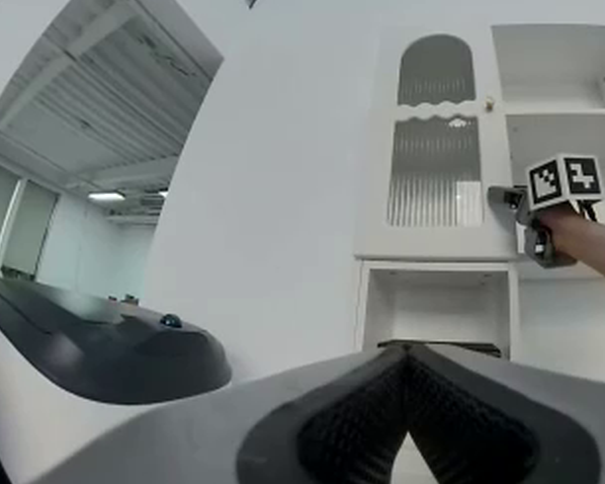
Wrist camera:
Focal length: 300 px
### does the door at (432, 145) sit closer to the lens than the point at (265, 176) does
Yes

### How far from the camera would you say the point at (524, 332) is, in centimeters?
About 57.1 cm

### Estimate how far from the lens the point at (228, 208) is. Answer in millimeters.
About 1143 mm

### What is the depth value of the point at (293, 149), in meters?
About 1.065 m

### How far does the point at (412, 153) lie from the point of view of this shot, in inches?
About 22.0 in

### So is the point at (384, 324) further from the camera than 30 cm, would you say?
Yes

